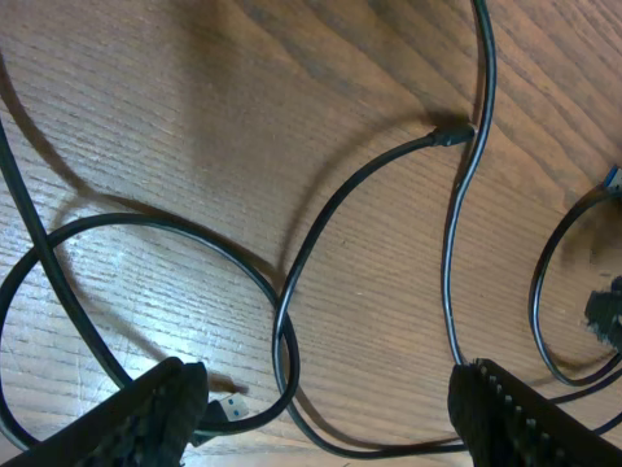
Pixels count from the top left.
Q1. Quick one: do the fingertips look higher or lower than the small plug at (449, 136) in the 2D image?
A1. lower

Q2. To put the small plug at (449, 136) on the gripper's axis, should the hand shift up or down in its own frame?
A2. up

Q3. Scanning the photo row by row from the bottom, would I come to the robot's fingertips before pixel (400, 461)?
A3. no

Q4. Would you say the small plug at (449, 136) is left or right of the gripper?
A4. right

